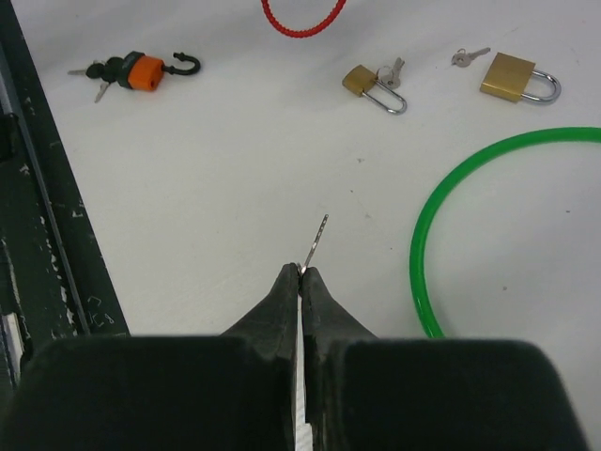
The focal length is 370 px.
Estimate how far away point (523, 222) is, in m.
0.32
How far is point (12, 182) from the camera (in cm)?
40.7
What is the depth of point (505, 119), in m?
0.36
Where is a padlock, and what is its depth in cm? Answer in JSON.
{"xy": [510, 72], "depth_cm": 36.6}
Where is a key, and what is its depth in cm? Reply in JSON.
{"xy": [462, 58], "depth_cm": 39.6}
